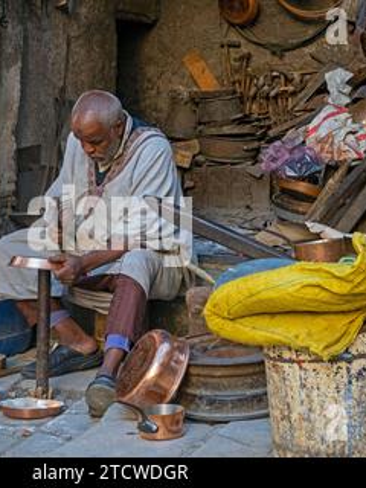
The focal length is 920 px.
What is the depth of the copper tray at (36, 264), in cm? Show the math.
Edge pixels: (11, 261), (62, 265)
True size ≈ 24.5 cm
Size in pixels = √((62 − 11)² + (265 − 261)²) = 51 px
Depth = focal length × true size ÷ size in pixels = 920 × 24.5 ÷ 51 = 442.0 cm
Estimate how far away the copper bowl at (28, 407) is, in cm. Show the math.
Edge pixels: (0, 407), (65, 407)
True size ≈ 32.3 cm
Size in pixels = 65 − 0 = 65 px
Depth = focal length × true size ÷ size in pixels = 920 × 32.3 ÷ 65 = 457.2 cm
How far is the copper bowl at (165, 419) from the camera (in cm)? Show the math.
Edge pixels: (139, 430), (185, 430)
True size ≈ 19.5 cm
Size in pixels = 185 − 139 = 46 px
Depth = focal length × true size ÷ size in pixels = 920 × 19.5 ÷ 46 = 390.0 cm
